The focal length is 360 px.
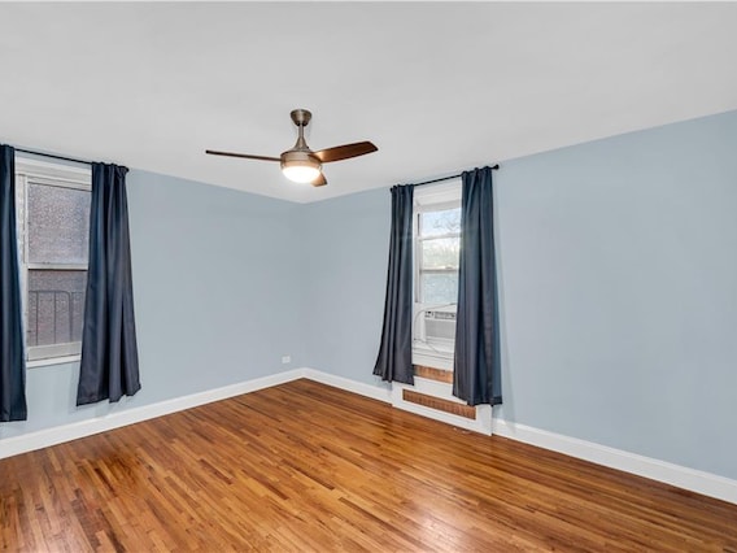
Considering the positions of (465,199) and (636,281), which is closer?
(636,281)

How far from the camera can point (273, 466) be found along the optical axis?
2924mm

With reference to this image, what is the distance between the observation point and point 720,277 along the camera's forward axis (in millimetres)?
2694

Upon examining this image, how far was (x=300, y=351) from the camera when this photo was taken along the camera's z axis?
549 centimetres

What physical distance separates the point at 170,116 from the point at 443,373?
351 cm

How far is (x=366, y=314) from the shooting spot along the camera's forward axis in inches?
191

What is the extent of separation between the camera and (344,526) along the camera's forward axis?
2.25 metres

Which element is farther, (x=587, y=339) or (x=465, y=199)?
(x=465, y=199)

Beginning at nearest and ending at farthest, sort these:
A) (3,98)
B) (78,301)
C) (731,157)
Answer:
(3,98) → (731,157) → (78,301)

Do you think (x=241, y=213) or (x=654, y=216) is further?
(x=241, y=213)

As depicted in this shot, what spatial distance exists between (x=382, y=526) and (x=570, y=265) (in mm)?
2577

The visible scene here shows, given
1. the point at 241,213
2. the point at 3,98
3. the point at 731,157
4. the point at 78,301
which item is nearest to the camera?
the point at 3,98

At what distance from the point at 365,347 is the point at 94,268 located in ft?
10.4

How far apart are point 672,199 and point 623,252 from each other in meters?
0.49

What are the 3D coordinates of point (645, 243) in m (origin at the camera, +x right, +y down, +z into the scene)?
(2.16, -0.26, 2.95)

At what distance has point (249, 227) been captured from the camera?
488 centimetres

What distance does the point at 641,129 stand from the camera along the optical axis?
2.95 meters

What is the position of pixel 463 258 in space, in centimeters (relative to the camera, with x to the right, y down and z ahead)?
(98, -18, 382)

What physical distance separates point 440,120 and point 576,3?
47.0 inches

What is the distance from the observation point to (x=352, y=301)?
4998mm

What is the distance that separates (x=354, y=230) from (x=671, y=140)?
3283mm

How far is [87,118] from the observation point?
2.57 metres

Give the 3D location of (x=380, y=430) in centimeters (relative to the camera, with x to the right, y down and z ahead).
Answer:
(12, 157, 370)
